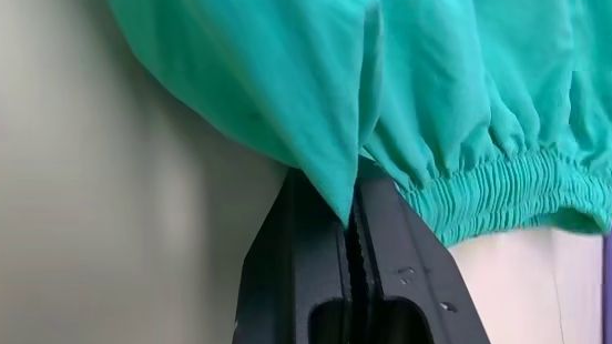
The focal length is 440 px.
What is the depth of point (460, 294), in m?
0.061
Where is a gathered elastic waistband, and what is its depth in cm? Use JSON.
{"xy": [513, 191], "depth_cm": 12.1}
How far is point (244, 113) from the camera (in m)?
0.072
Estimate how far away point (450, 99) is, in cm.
9.9
